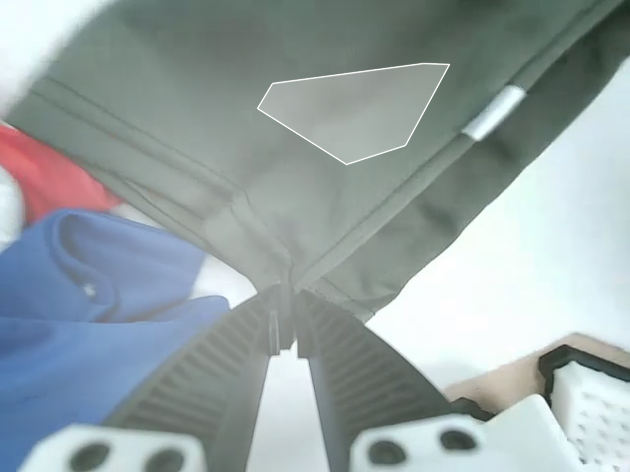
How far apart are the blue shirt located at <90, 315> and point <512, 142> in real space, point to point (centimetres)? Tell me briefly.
17.6 centimeters or so.
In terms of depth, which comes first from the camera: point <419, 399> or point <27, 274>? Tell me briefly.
Point <419, 399>, I think.
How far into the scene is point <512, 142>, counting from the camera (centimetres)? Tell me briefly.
Roughly 16.9 centimeters from the viewpoint.
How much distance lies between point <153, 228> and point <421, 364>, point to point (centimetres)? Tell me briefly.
Looks like 13.7 centimeters.
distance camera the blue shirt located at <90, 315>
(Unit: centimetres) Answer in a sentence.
The depth is 17.5 centimeters.
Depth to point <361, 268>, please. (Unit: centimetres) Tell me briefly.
18.5 centimeters from the camera.
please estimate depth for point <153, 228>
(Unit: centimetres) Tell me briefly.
Somewhere near 17.5 centimeters.
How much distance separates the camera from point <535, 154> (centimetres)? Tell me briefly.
Around 17.1 centimeters.
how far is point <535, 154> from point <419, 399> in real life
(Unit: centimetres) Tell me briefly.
~12.3 centimeters
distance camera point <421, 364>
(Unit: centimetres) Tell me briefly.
Somewhere near 21.3 centimeters.
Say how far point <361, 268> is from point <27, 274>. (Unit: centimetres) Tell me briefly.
~12.6 centimeters
